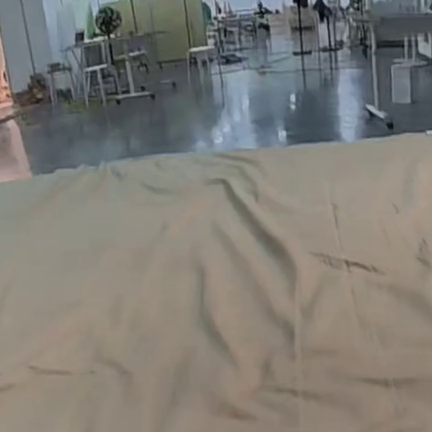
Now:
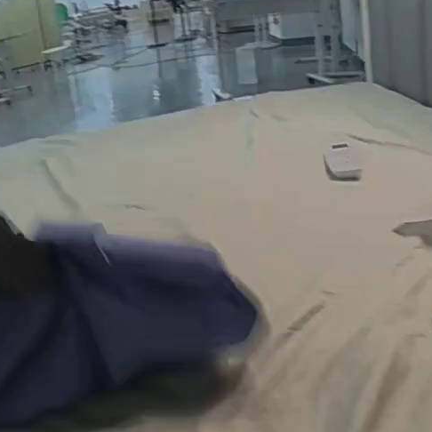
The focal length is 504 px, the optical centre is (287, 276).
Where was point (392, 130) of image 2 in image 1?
out of view
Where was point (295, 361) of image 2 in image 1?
out of view
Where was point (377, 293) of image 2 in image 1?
out of view
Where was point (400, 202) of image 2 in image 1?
out of view
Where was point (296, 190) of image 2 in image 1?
out of view
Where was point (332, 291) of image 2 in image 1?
out of view
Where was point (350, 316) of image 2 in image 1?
out of view
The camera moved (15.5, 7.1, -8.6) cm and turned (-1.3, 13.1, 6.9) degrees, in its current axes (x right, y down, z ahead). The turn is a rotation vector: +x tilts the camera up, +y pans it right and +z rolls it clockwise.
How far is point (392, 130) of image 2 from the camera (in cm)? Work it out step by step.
In image 1: out of view, so can't triangulate
Depth by eye ≈ 87.1 cm
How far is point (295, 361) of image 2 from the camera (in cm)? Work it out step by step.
In image 1: out of view, so can't triangulate
Depth by eye ≈ 39.8 cm
